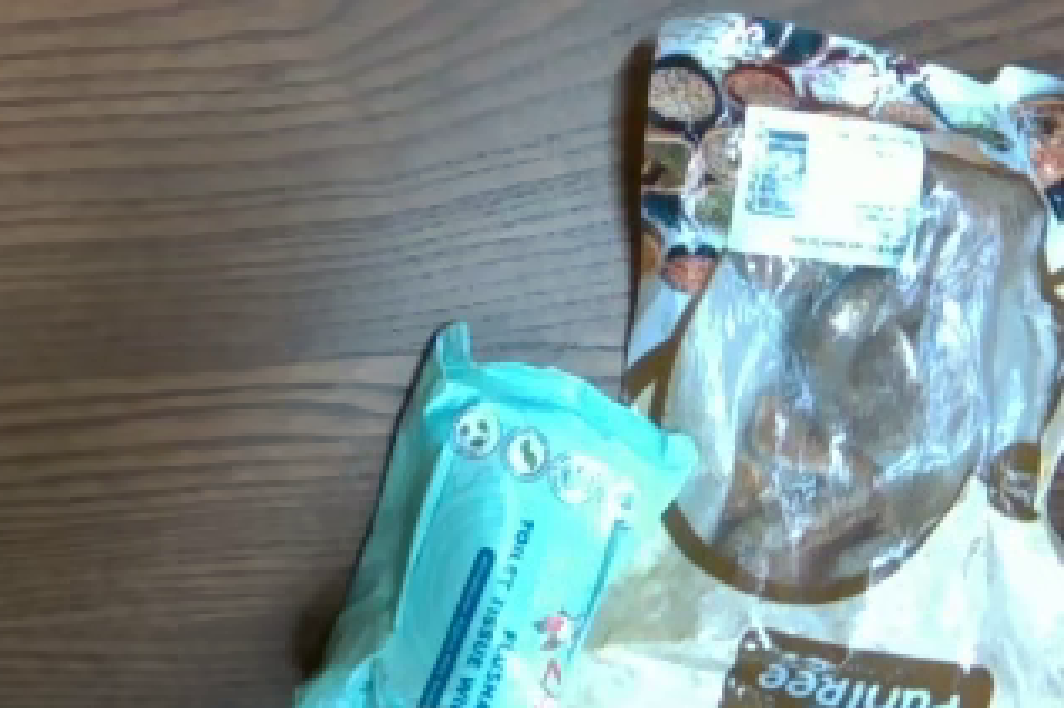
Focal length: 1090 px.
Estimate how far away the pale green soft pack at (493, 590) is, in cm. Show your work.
Real span ≈ 6.4 cm
Edge pixels: (366, 538), (583, 628)
Span in the image = √((583 - 366)² + (628 - 538)²) = 235 px
Depth = focal length × real span / span in the image = 1090 × 6.4 / 235 = 29.7 cm
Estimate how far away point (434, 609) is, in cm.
29.0
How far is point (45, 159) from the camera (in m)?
0.32
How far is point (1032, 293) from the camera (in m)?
0.30
